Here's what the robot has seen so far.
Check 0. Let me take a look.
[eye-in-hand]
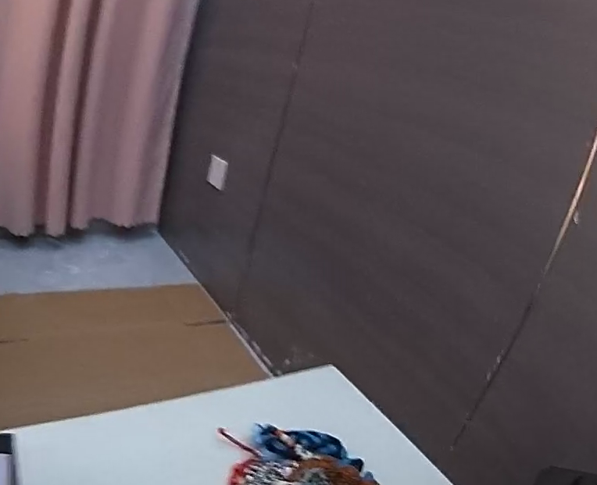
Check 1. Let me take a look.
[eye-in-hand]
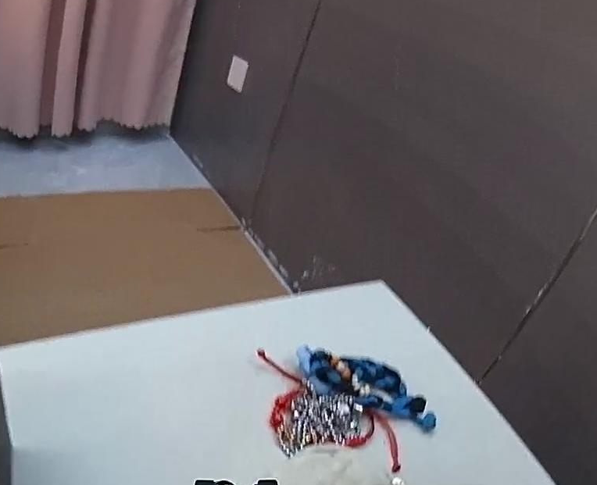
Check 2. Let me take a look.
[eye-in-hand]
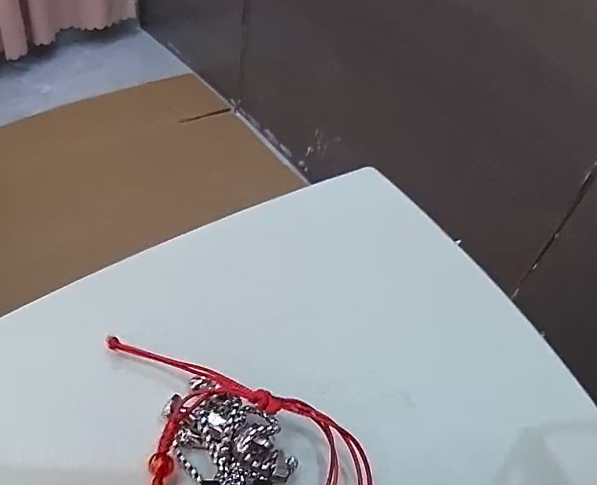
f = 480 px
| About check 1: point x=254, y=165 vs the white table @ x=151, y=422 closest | the white table @ x=151, y=422 |
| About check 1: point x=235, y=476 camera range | 20.7 centimeters |
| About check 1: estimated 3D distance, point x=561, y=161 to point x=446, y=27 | 30.5 centimeters |
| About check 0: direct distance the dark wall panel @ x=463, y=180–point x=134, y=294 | 99.7 centimeters |
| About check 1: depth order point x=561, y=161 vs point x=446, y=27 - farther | point x=446, y=27 |
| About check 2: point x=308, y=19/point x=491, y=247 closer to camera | point x=491, y=247 |
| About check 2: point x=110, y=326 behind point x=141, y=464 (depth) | 3.1 centimeters |
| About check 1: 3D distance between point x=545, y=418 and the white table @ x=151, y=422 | 59.1 centimeters |
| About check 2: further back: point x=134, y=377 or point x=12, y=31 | point x=12, y=31 |
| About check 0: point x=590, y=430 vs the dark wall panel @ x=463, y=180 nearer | point x=590, y=430 |
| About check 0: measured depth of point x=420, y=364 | 79.1 centimeters |
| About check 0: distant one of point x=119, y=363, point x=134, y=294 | point x=134, y=294 |
